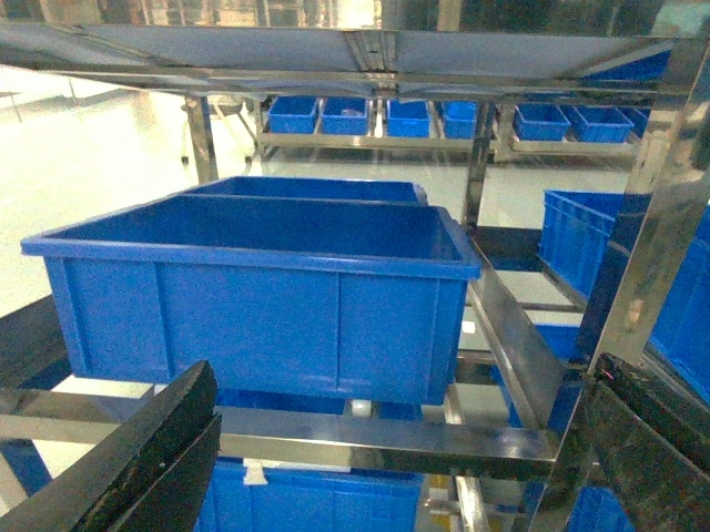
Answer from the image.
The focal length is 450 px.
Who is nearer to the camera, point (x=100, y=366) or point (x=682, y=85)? point (x=682, y=85)
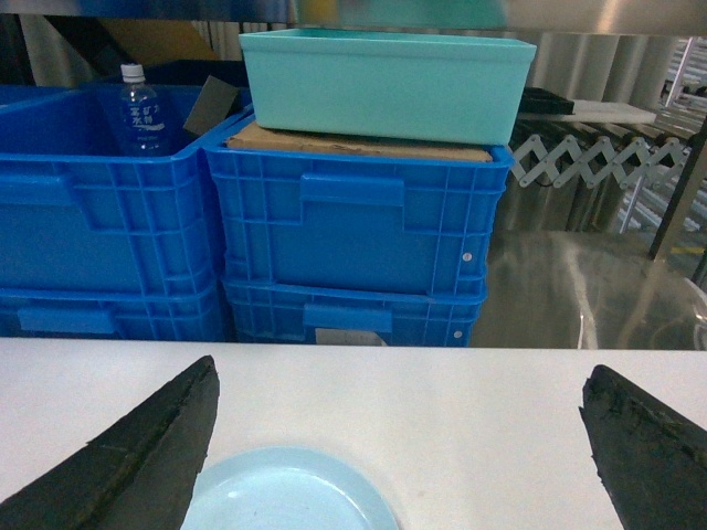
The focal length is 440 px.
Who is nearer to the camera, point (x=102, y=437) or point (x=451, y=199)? point (x=102, y=437)
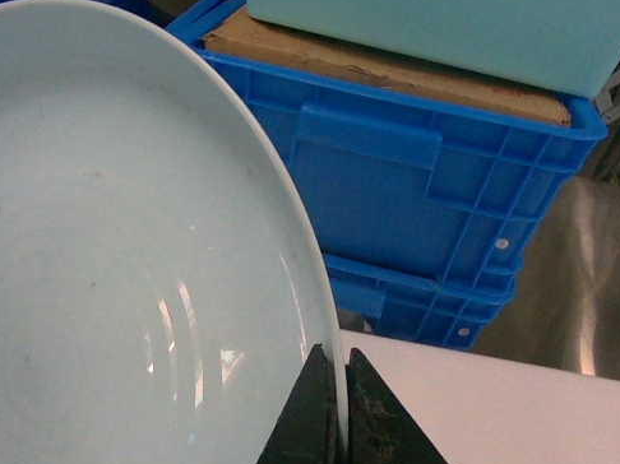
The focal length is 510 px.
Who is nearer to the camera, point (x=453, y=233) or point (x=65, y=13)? point (x=65, y=13)
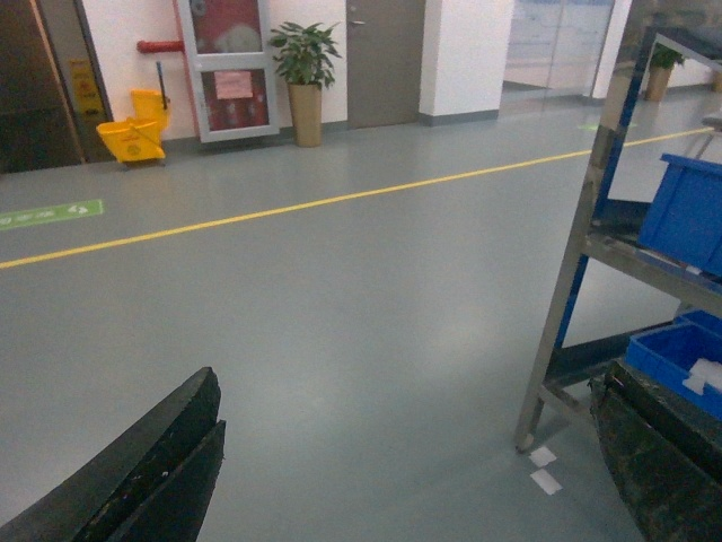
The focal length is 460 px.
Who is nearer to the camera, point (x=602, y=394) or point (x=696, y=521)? point (x=696, y=521)
